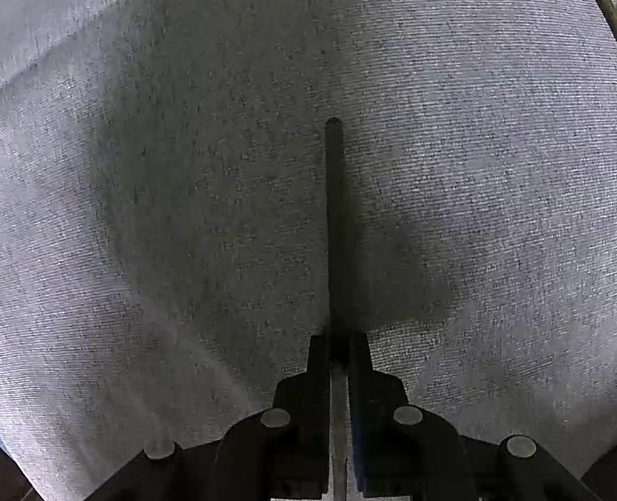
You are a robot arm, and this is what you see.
**Question:** distance from camera to the spot at (76, 127)? Use cm. Round it. Use a full sentence.
**Answer:** The spot at (76, 127) sits 12cm from the camera.

**Question:** Range to the spot at (199, 160)? Use cm. Round it. Use a full sentence.
**Answer:** The camera sees the spot at (199, 160) at a depth of 12cm.

**Question:** Is the spot at (168, 270) less than 21cm from the camera?
**Answer:** yes

**Question:** Give the depth of the spot at (127, 459) relative to the camera. Use cm. Round it. Use a full sentence.
**Answer:** The estimated depth of the spot at (127, 459) from the camera is 15cm.

**Question:** closer to camera: the spot at (497, 0) or the spot at (596, 479)? Use a full sentence.
**Answer:** Looking at the spot at (497, 0) and the spot at (596, 479), what sits nearer the lens is the spot at (497, 0).

**Question:** Depth to the spot at (95, 184), please. Use cm. Round it. Use a full sentence.
**Answer:** The image puts the spot at (95, 184) at a depth of 13cm.

**Question:** Find the distance between the spot at (95, 184) and the spot at (596, 479). Use cm. Round it. Use a full sentence.
**Answer:** The Euclidean distance from the spot at (95, 184) to the spot at (596, 479) measures 30cm.

